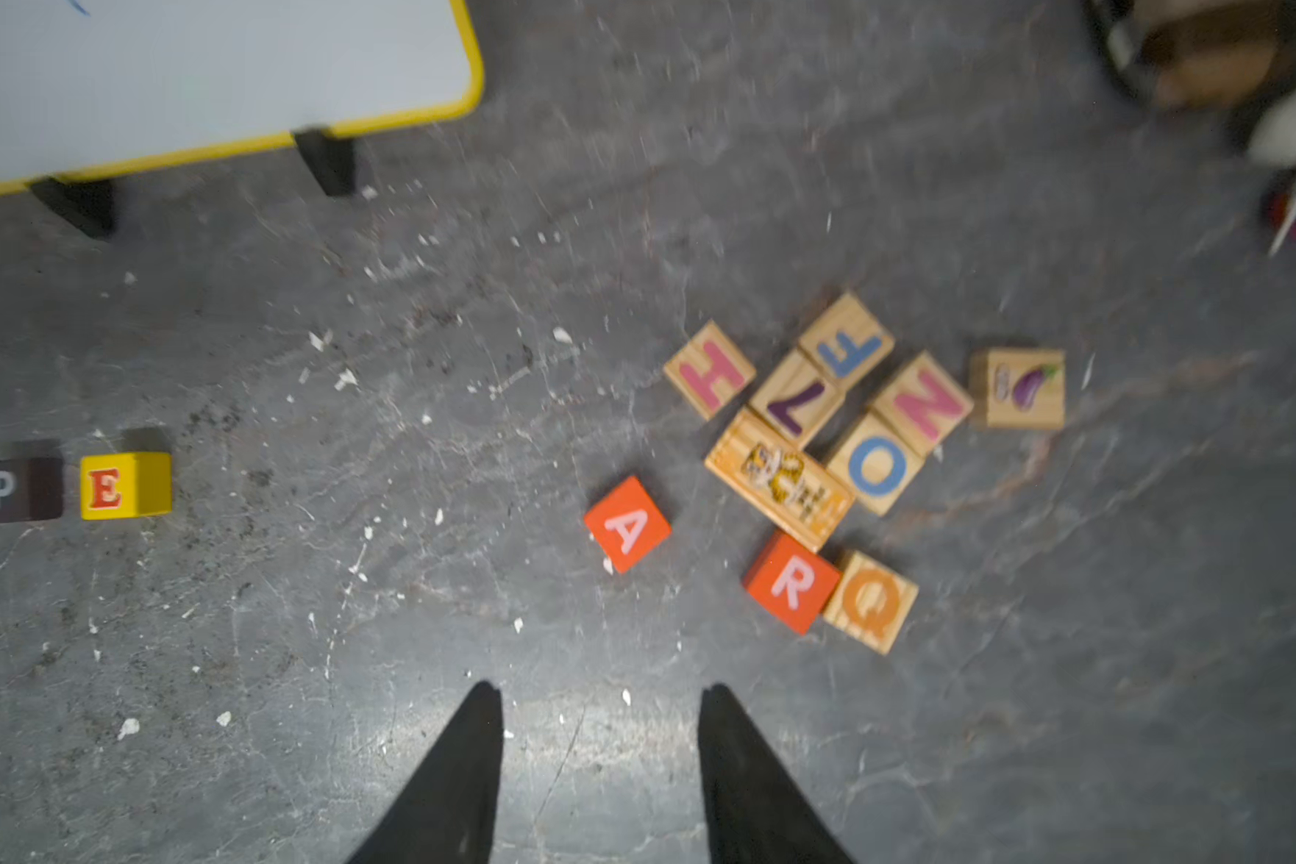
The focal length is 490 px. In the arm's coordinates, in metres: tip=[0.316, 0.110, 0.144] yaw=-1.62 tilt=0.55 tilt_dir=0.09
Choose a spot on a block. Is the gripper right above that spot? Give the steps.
Block: at (626, 524)
Going straight down, the gripper lands at: (633, 569)
Gap right in the picture ~ -0.004 m
Gap up in the picture ~ 0.018 m
Picture right, in the arm's axes = (cos(yaw), sin(yaw)) = (cos(-1.62), sin(-1.62)) = (-0.049, -0.999)
Picture up, in the arm's axes = (-sin(yaw), cos(yaw)) = (0.999, -0.049)
Move = gap right * picture right + gap up * picture up = -0.004 * (-0.049, -0.999) + 0.018 * (0.999, -0.049) = (0.018, 0.003) m
Goal = tip + move = (0.316, 0.110) + (0.018, 0.003) = (0.334, 0.113) m
Distance to move = sqrt(0.018**2 + 0.003**2) = 0.018 m
Lined up (within 0.02 m)? 0.018 < 0.02, so yes
